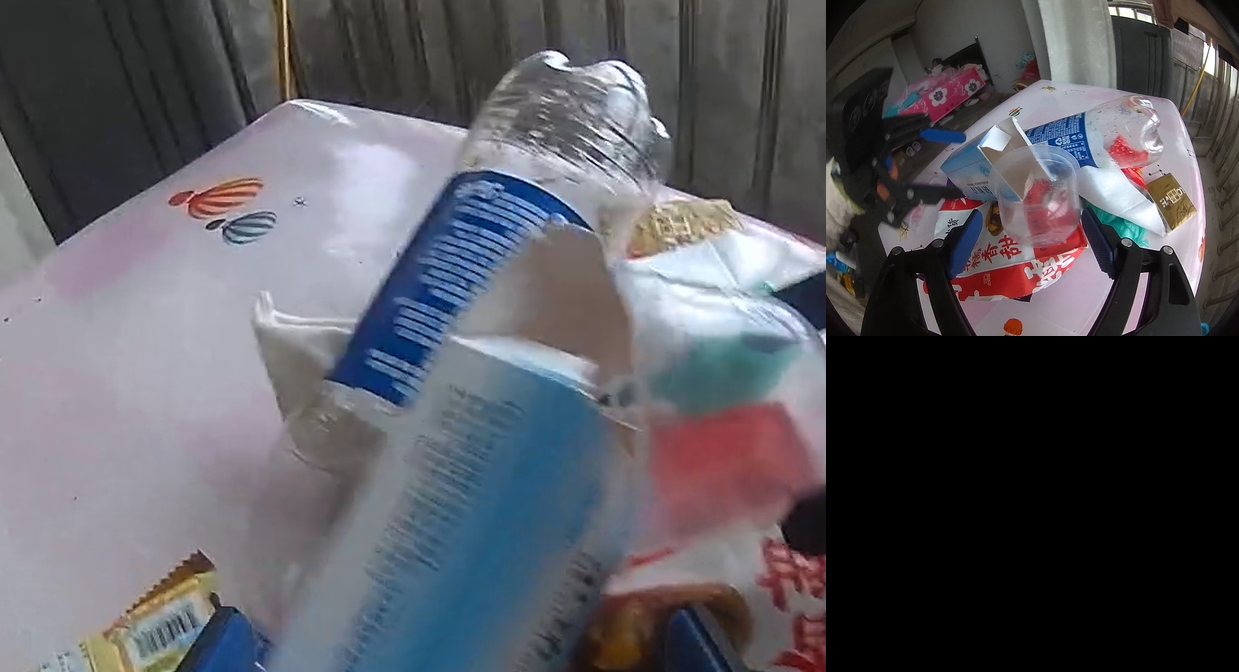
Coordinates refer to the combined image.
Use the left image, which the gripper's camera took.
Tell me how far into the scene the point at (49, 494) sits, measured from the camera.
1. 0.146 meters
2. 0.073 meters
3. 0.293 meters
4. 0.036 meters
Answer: 3
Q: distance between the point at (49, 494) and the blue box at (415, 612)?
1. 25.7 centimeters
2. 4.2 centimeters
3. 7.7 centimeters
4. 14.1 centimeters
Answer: 1
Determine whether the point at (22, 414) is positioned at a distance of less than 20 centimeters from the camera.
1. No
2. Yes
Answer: 1
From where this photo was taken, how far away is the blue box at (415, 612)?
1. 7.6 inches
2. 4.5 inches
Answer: 2
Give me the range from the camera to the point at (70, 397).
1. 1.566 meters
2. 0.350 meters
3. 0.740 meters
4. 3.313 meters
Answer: 2
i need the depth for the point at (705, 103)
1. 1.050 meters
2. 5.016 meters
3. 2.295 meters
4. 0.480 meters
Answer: 1
